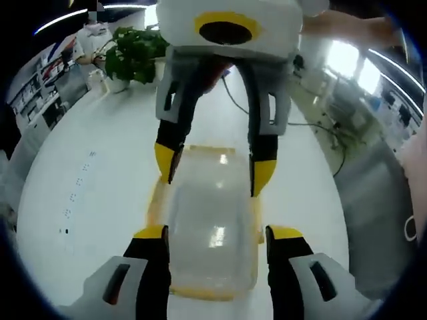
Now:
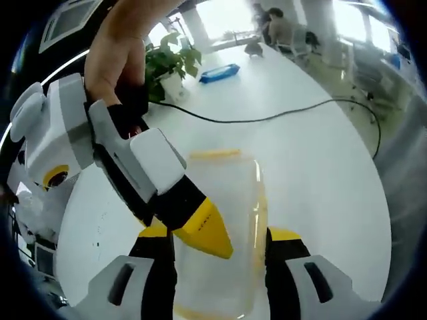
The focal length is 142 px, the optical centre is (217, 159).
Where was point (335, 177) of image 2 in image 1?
[303, 184]
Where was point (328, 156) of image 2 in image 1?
[298, 167]
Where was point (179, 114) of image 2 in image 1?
hidden
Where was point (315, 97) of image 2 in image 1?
[293, 118]
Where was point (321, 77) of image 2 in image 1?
[294, 96]
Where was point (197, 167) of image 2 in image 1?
[186, 157]
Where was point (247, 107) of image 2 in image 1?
[234, 112]
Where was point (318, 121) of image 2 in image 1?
[293, 139]
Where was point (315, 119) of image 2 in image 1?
[291, 136]
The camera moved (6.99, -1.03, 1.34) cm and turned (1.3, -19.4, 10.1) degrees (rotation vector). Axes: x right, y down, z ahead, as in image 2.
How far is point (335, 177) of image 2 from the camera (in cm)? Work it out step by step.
Match in image 1: (303, 184)
Lens distortion: too large to triangulate
Depth by eye ≈ 15.8 cm
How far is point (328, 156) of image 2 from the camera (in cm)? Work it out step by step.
Match in image 1: (298, 167)
Lens distortion: too large to triangulate
Depth by eye ≈ 18.1 cm
